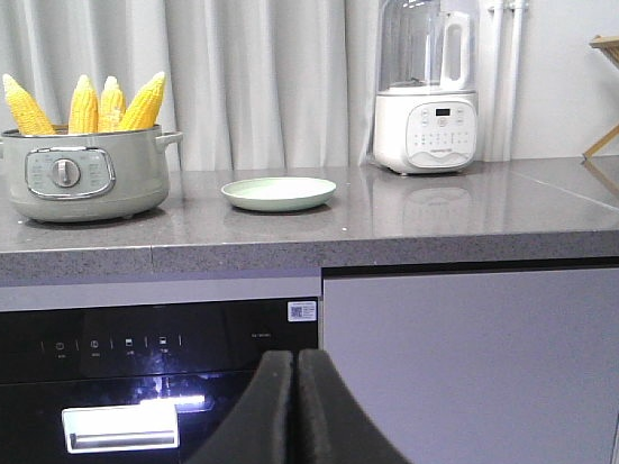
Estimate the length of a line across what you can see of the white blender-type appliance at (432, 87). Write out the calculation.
Real span ~ 22.5 cm
Endpoints: (374, 87), (473, 87)
Span in the image = 473 - 374 = 99 px
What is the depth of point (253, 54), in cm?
126.5
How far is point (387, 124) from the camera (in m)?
1.179
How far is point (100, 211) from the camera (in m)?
0.821
